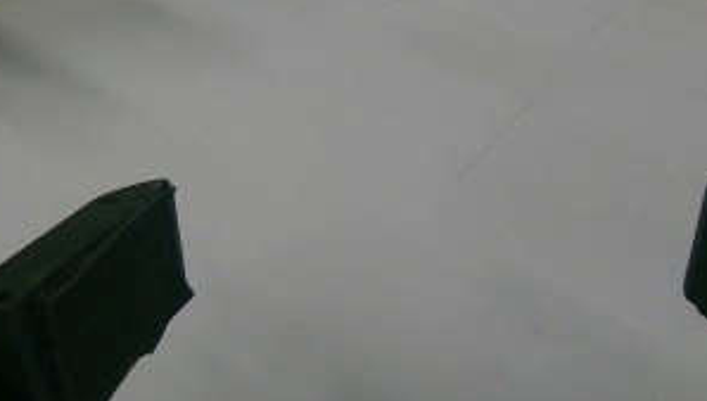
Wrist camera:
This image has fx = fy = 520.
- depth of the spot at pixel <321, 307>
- Approx. 159 millimetres
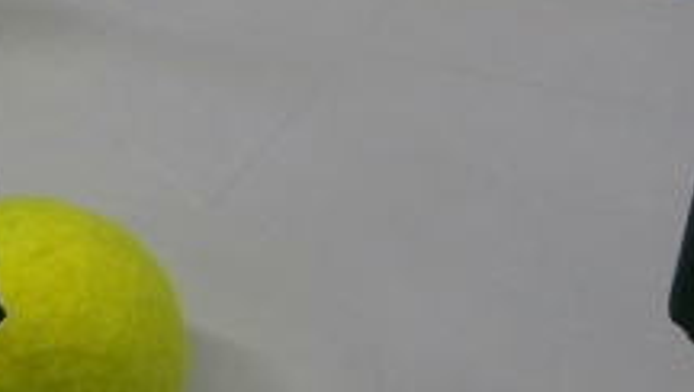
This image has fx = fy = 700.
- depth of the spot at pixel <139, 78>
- Approx. 299 millimetres
